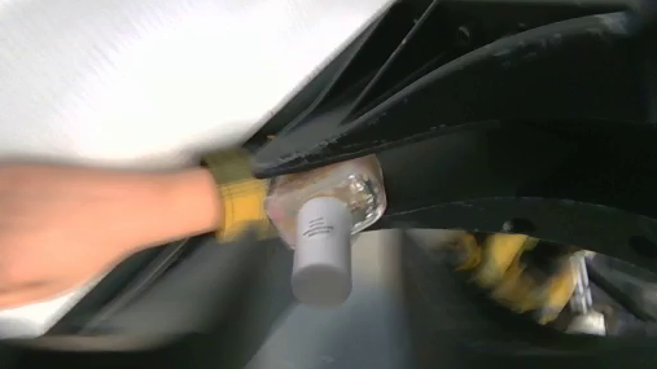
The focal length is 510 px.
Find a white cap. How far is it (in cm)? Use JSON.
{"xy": [322, 273], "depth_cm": 12.9}
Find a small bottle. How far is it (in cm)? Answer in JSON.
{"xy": [322, 207], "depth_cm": 14.5}
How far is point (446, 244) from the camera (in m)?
0.60
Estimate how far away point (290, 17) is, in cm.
39.3
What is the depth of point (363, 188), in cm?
15.5
